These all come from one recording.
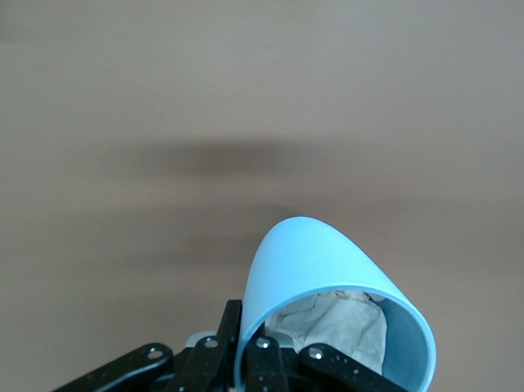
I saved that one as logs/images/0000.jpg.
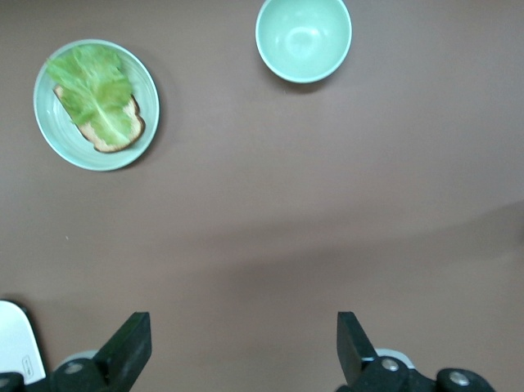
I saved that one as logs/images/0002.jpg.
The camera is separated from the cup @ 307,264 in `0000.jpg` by 0.145 m.
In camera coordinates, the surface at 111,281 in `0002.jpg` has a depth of 0.560 m.
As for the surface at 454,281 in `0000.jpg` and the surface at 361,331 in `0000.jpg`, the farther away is the surface at 454,281 in `0000.jpg`.
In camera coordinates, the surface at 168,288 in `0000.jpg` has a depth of 0.306 m.
